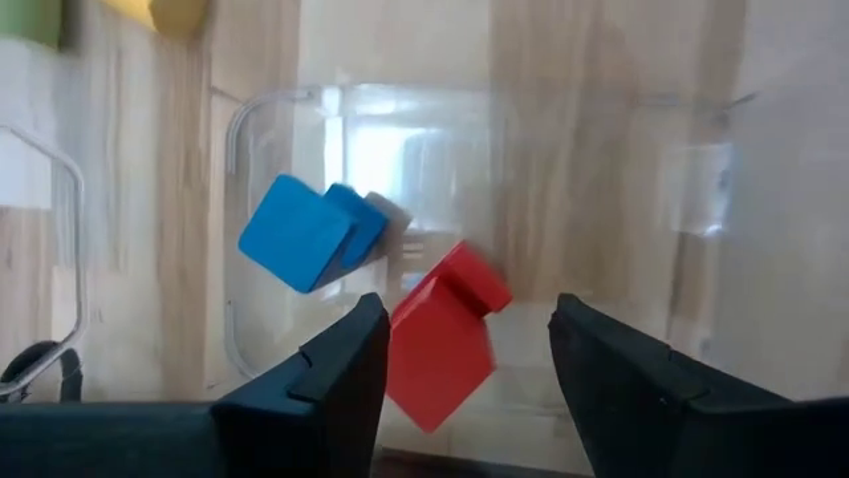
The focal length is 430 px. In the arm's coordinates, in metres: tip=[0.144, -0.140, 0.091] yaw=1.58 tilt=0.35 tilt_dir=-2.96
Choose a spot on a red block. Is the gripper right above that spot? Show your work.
Red block: at (445, 337)
Where the gripper would land: (465, 291)
Gap right in the picture ≈ -0.007 m
Gap up in the picture ≈ -0.015 m
Picture right, in the arm's axes = (cos(yaw), sin(yaw)) = (cos(1.58), sin(1.58)) = (-0.009, 1.000)
Picture up, in the arm's axes = (-sin(yaw), cos(yaw)) = (-1.000, -0.009)
Move = gap right × picture right + gap up × picture up = -0.007 × (-0.009, 1.000) + (-0.015) × (-1.000, -0.009) = (0.015, -0.007) m
Goal = tip + move = (0.144, -0.140) + (0.015, -0.007) = (0.159, -0.147) m
Distance to move = √(0.015² + (-0.007)²) = 0.017 m
Lined up (within 0.02 m)? 0.017 < 0.02, so yes
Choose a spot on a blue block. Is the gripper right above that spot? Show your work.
Blue block: at (312, 238)
Where the gripper would land: (465, 291)
Gap right in the picture ≈ -0.050 m
Gap up in the picture ≈ 0.020 m
Picture right, in the arm's axes = (cos(yaw), sin(yaw)) = (cos(1.58), sin(1.58)) = (-0.009, 1.000)
Picture up, in the arm's axes = (-sin(yaw), cos(yaw)) = (-1.000, -0.009)
Move = gap right × picture right + gap up × picture up = -0.050 × (-0.009, 1.000) + 0.020 × (-1.000, -0.009) = (-0.020, -0.050) m
Goal = tip + move = (0.144, -0.140) + (-0.020, -0.050) = (0.124, -0.190) m
Distance to move = √((-0.020)² + (-0.050)²) = 0.054 m
Lined up (within 0.02 m)? 0.054 ≥ 0.02, so no
